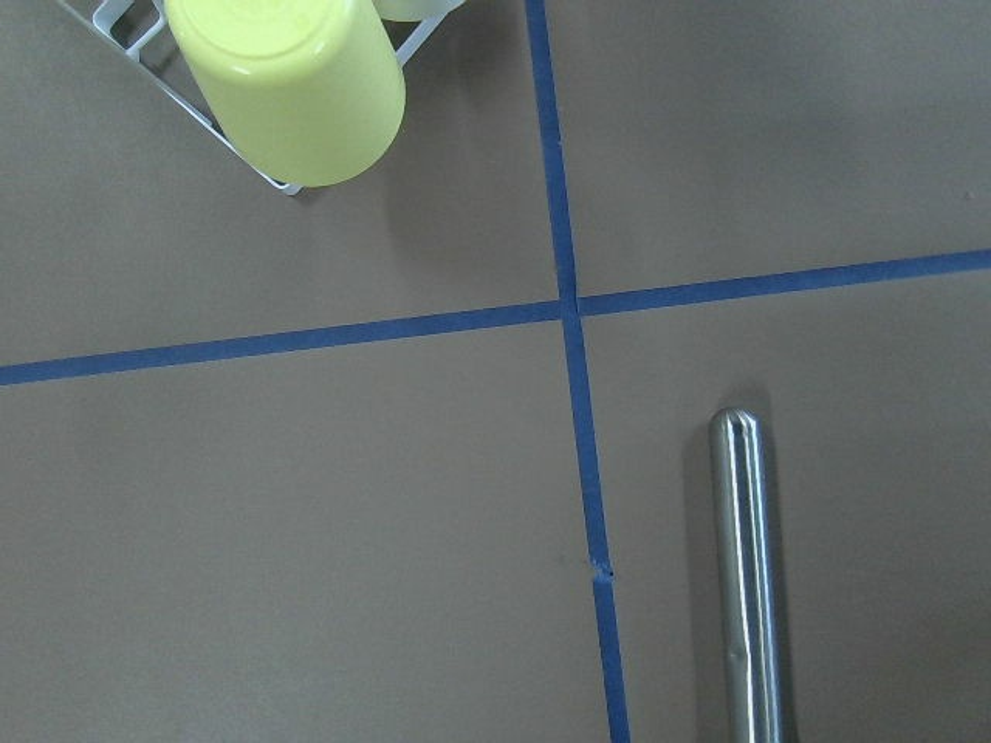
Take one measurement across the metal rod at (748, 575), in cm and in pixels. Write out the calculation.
Physical span ≈ 2.4 cm
Edges: (721, 578), (772, 574)
Span in the image = sqrt((772 - 721)^2 + (578 - 574)^2) = 51 px
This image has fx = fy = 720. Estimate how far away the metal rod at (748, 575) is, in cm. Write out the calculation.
Depth = focal length * physical span / span in the image = 720 * 2.4 / 51 = 33.9 cm
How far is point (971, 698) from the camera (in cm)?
36.3
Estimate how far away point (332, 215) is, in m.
0.37
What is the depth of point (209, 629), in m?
0.37
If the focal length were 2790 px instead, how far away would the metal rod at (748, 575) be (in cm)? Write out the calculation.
Depth = focal length * physical span / span in the image = 2790 * 2.4 / 51 = 131.3 cm
